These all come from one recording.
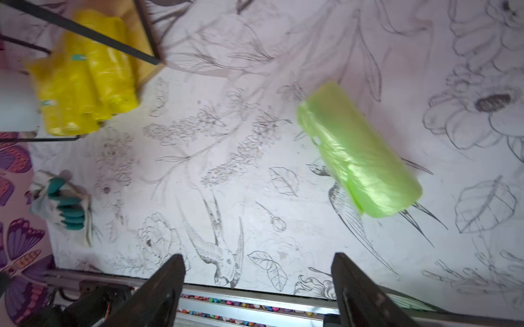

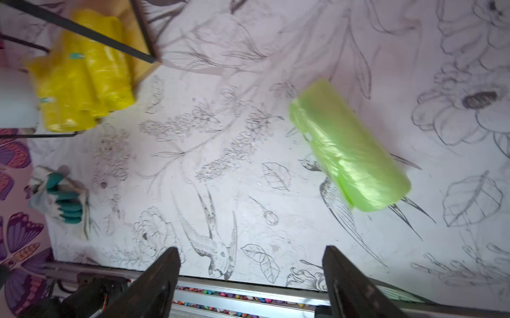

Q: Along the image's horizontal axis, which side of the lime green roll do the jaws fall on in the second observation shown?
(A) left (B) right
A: (A) left
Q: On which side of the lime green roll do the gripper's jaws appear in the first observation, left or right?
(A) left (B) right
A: (A) left
